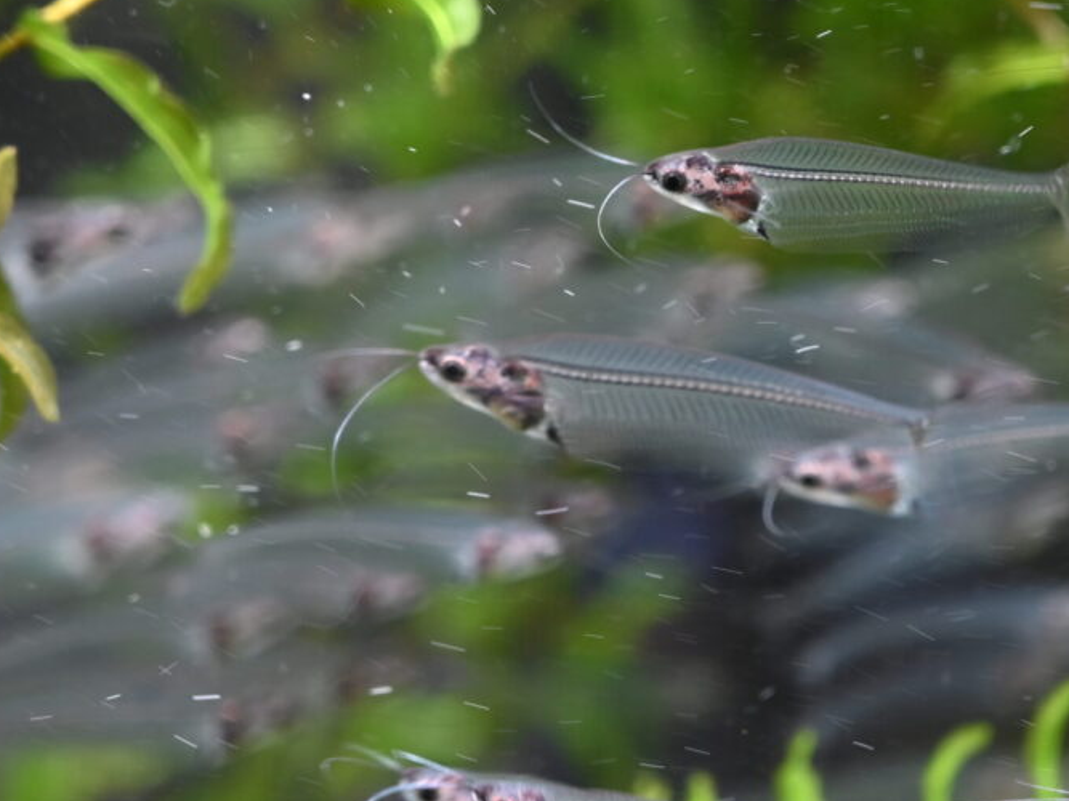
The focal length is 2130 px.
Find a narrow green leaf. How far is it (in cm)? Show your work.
Location: (159, 128)
Edge pixels: (31, 12), (228, 265)
Apparent span = sqrt((228 - 31)^2 + (265 - 12)^2) = 321 px
Real span: about 3.9 cm
Depth = focal length * real span / apparent span = 2130 * 3.9 / 321 = 25.9 cm
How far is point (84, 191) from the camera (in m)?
0.260
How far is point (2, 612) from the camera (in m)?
0.265
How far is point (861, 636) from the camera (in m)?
0.262
